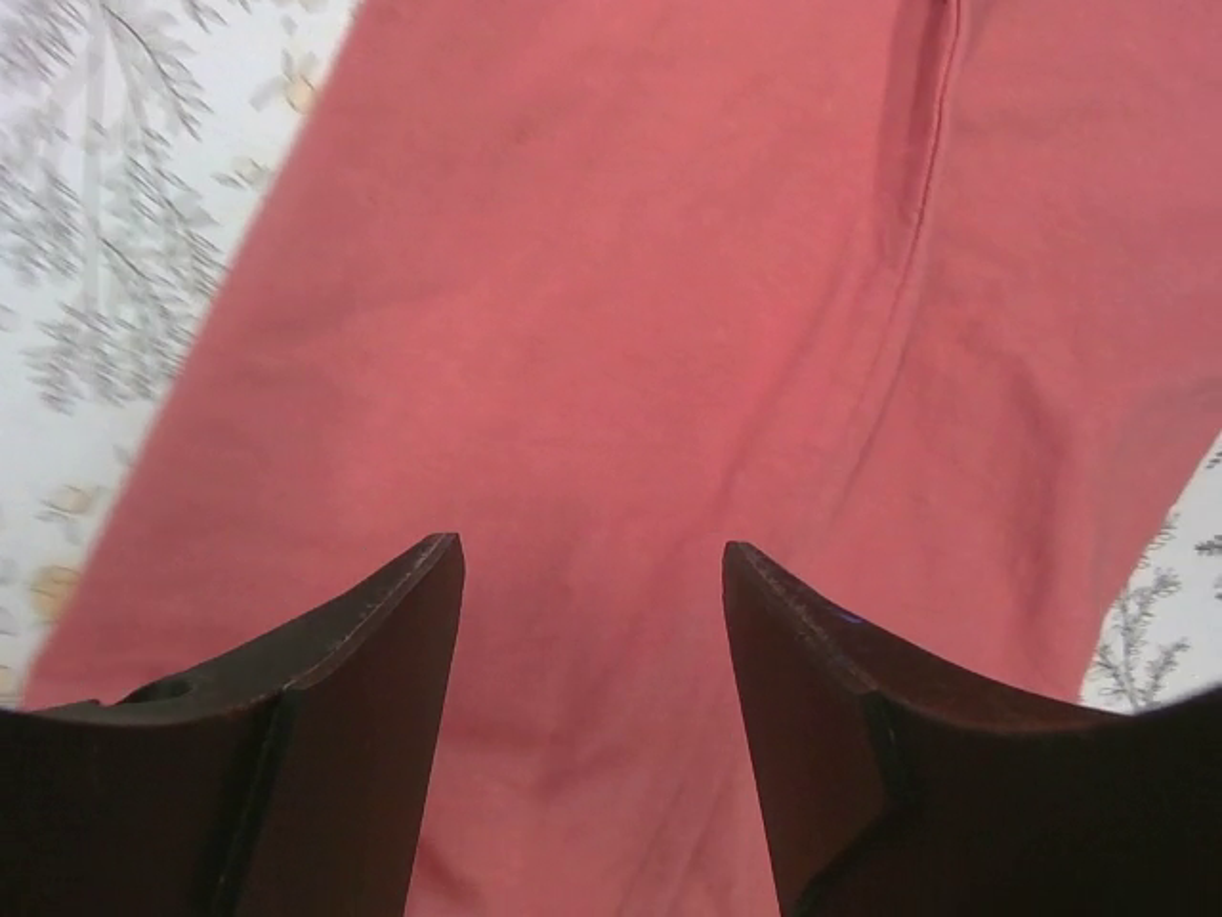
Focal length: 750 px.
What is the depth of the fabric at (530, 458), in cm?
24.1
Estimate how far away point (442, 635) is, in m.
0.13
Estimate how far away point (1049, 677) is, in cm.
25.4
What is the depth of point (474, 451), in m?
0.23
